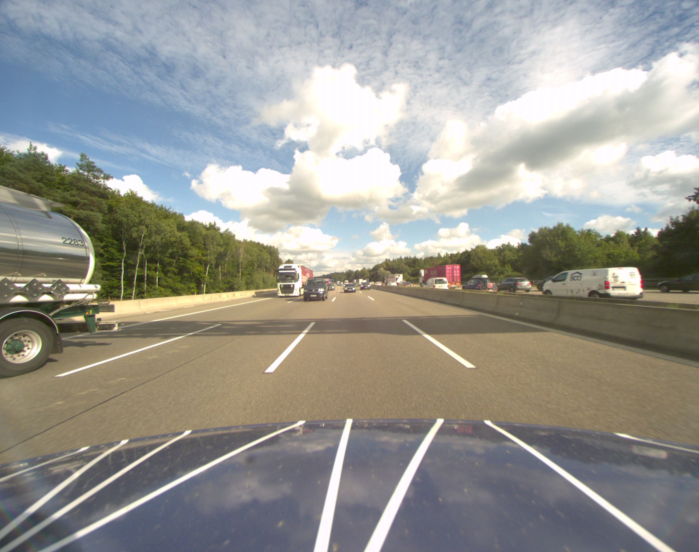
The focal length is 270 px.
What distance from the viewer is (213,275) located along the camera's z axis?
225 ft

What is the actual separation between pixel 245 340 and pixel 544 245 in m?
55.8

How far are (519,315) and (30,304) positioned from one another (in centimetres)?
1356

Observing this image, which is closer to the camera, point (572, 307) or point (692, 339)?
point (692, 339)

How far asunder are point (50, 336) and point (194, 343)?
3.00 m

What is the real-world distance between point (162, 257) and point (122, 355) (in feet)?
161

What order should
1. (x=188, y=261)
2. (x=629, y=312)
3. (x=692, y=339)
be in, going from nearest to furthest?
(x=692, y=339) → (x=629, y=312) → (x=188, y=261)

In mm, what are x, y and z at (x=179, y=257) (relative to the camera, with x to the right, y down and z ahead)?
(-33826, -3624, 53709)

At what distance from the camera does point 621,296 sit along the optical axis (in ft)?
41.3

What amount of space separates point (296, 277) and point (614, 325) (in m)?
28.5

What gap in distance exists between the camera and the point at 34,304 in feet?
17.4

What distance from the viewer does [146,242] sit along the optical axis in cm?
4231

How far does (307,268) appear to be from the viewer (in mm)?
38594

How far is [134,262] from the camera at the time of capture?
4798 cm

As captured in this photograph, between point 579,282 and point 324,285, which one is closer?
point 579,282

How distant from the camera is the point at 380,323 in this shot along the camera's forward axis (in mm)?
10540

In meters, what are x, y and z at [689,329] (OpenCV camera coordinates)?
(6.52, 1.04, 5.09)

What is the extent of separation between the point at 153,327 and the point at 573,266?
188 ft

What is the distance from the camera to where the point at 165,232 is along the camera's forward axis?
43370 mm

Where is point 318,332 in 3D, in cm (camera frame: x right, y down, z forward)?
(-102, 192, 894)

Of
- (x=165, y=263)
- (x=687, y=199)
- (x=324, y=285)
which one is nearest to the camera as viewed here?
(x=324, y=285)

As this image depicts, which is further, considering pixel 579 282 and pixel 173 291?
pixel 173 291

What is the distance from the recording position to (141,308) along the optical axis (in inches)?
644
